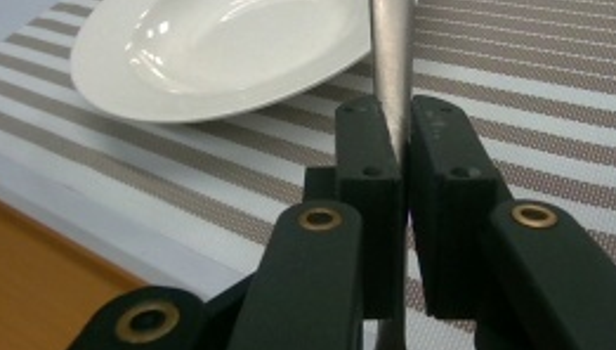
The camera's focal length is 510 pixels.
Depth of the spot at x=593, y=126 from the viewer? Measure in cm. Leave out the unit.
22.0
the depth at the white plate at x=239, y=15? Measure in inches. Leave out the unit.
13.7
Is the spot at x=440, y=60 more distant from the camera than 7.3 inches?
yes
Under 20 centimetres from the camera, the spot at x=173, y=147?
no
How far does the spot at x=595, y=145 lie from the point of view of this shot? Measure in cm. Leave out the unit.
21.3
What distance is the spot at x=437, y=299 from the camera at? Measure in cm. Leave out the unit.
8.3
